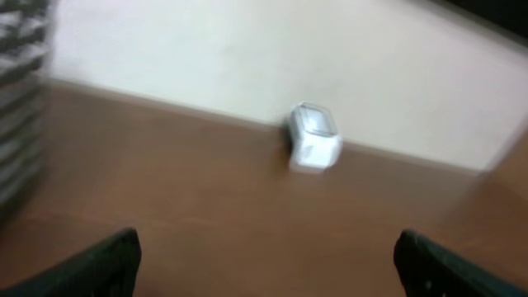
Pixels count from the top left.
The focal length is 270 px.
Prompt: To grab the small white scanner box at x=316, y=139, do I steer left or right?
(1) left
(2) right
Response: 2

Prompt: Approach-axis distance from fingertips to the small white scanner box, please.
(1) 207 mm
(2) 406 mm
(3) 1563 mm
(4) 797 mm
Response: 2

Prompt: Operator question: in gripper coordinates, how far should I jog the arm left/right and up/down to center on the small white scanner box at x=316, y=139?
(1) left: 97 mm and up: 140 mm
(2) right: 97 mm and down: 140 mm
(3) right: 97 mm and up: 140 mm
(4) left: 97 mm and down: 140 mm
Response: 2

